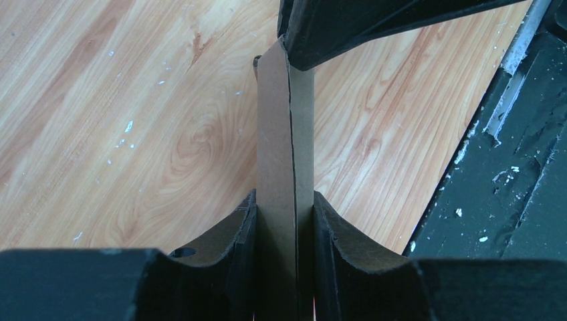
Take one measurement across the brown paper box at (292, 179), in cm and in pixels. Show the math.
Real size ≈ 2.3 cm
Endpoints: (258, 179), (313, 180)
Apparent size = sqrt((313 - 258)^2 + (180 - 179)^2) = 55 px
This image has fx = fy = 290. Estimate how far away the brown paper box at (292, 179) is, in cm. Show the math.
Distance = focal length * real size / apparent size = 290 * 2.3 / 55 = 12.1 cm
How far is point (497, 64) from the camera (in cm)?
22.7
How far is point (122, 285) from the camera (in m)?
0.03
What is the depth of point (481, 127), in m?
0.22
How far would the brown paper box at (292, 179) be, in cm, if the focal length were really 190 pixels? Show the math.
Distance = focal length * real size / apparent size = 190 * 2.3 / 55 = 7.9 cm
